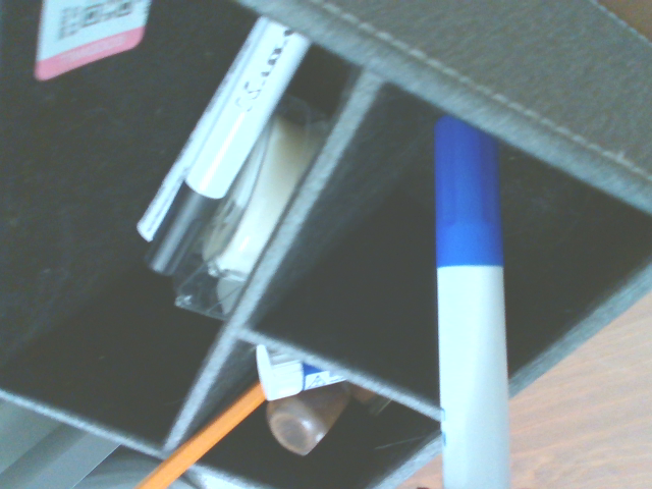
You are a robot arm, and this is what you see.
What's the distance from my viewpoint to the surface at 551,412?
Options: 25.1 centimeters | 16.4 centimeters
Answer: 25.1 centimeters
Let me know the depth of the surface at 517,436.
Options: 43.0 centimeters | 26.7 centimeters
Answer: 26.7 centimeters
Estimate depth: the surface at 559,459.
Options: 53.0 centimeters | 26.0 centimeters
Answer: 26.0 centimeters
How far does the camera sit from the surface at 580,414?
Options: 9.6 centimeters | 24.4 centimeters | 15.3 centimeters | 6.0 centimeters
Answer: 24.4 centimeters
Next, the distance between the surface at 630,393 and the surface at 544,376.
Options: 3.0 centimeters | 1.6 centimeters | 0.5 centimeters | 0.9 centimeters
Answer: 3.0 centimeters
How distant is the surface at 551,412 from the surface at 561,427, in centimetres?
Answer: 0.8 centimeters
